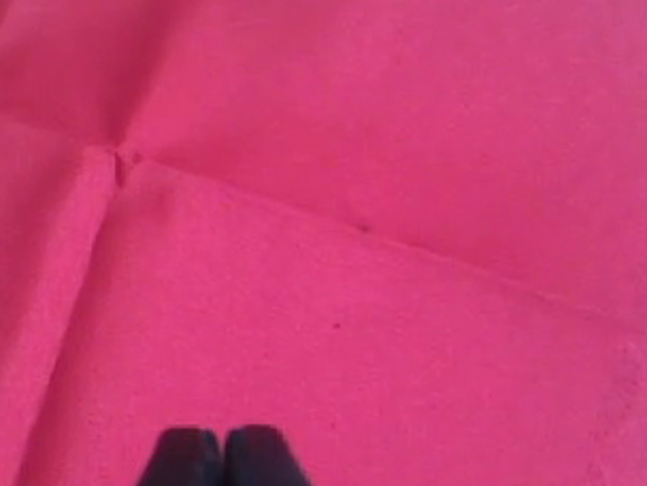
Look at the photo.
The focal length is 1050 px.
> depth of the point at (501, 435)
12.6 inches
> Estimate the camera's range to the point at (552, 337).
13.1 inches
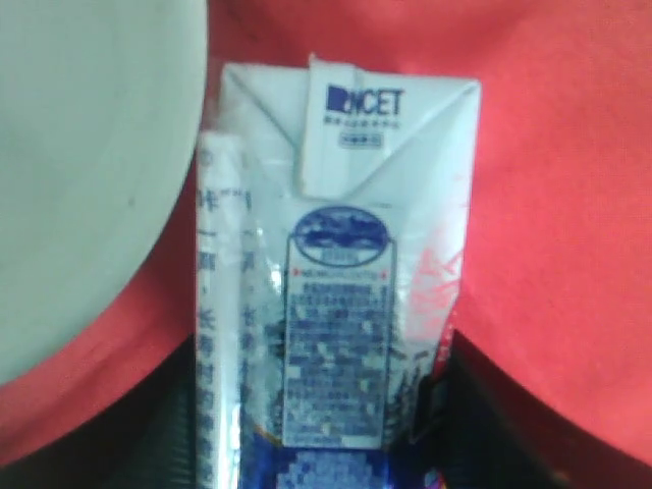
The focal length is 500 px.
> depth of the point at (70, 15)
4.4 inches
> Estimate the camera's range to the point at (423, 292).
3.5 inches
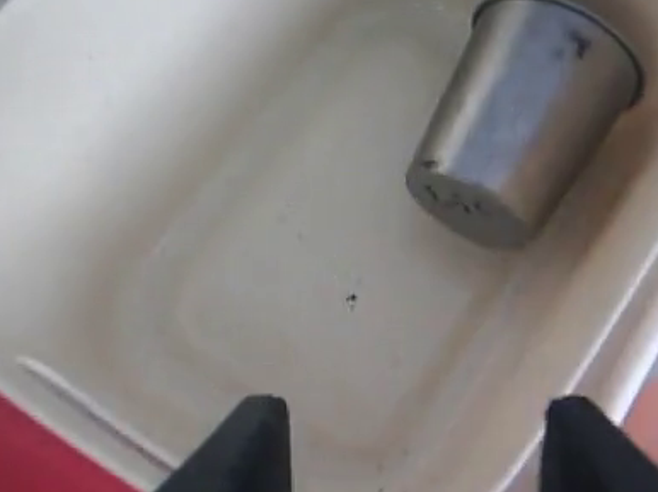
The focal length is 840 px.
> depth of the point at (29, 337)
10.8 inches
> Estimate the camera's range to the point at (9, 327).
10.2 inches
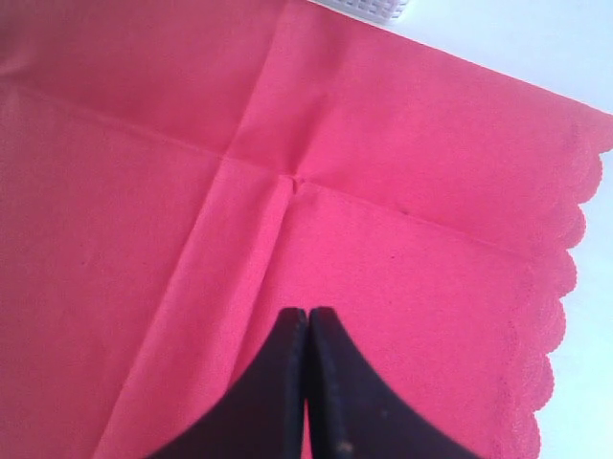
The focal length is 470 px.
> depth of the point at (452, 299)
12.1 inches
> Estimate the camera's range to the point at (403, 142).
12.9 inches
